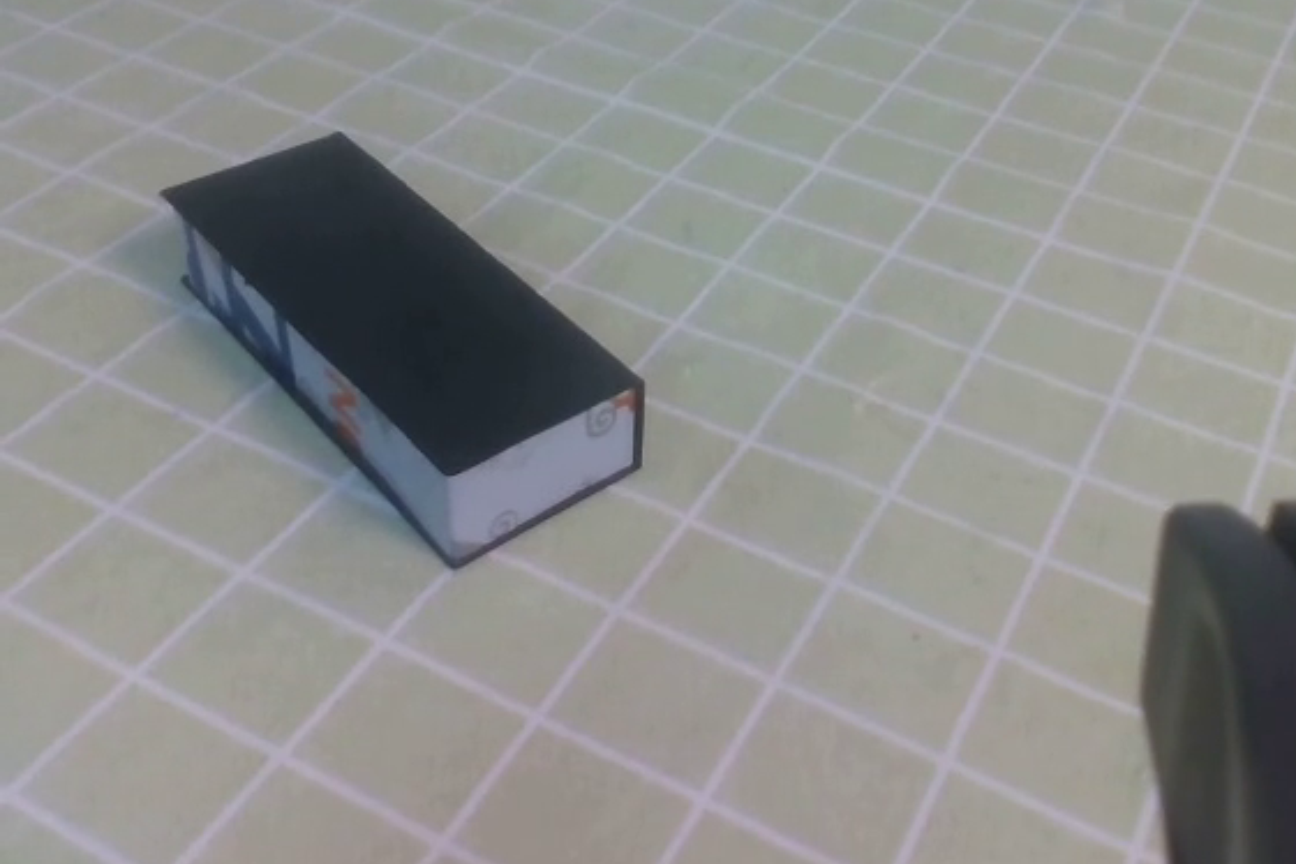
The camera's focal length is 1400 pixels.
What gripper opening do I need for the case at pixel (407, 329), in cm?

7.2 centimeters or so.

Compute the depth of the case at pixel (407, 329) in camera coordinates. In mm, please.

Roughly 410 millimeters from the viewpoint.

